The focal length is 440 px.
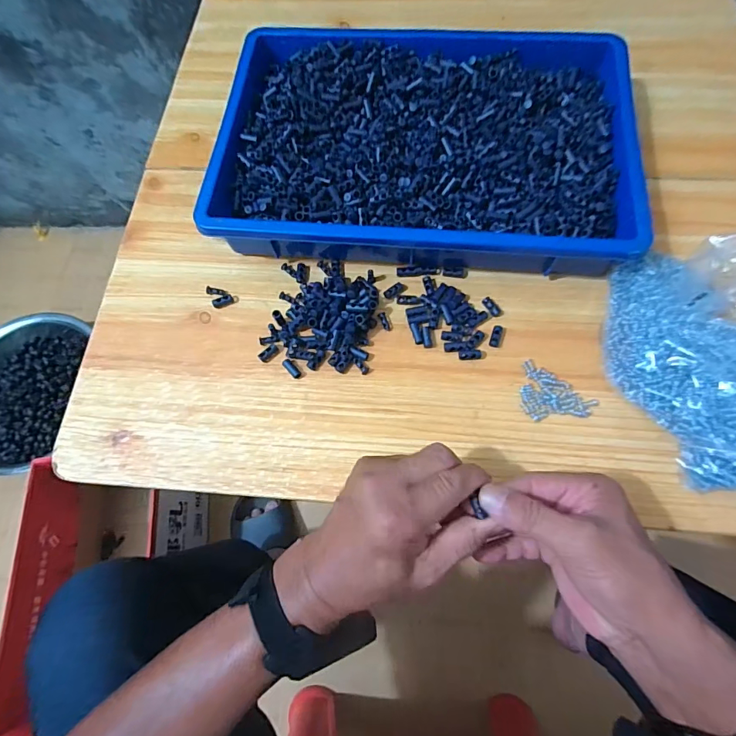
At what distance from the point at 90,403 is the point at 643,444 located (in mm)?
455

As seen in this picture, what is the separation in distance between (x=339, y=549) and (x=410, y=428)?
0.382 ft

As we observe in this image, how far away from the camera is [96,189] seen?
0.982m

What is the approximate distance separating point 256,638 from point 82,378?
0.267 metres

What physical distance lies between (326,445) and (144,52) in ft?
2.342

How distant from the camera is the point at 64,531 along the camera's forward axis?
72.0 cm

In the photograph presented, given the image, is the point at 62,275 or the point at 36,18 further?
the point at 62,275

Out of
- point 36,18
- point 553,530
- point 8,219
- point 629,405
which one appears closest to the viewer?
point 553,530

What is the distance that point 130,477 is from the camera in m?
0.359

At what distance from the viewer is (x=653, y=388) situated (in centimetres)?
31.9

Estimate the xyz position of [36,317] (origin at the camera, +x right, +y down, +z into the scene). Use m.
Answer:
(-0.704, -0.107, 0.925)

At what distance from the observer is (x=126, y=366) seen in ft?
1.281

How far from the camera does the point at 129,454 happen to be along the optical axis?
1.191ft

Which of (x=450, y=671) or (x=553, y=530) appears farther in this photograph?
(x=450, y=671)

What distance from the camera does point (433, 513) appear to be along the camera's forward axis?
0.258 m

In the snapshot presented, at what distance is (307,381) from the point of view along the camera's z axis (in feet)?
1.226

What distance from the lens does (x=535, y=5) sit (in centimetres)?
53.5

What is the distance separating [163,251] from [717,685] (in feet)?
1.692

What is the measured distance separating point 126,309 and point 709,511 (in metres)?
0.506

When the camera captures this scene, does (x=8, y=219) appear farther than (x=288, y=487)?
Yes

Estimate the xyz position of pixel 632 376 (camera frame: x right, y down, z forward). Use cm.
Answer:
(20.0, 0.6, 33.0)

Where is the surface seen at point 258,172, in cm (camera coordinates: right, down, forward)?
(-9.5, -17.1, 38.0)

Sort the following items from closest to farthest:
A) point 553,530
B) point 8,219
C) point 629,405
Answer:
point 553,530 < point 629,405 < point 8,219
